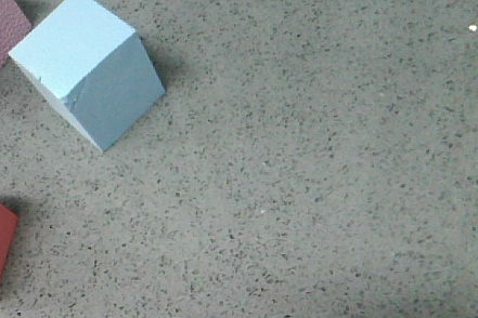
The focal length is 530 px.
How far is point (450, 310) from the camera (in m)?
0.261
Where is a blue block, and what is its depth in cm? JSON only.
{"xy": [84, 56], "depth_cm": 30.7}
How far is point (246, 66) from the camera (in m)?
0.350
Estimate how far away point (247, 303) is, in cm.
29.0
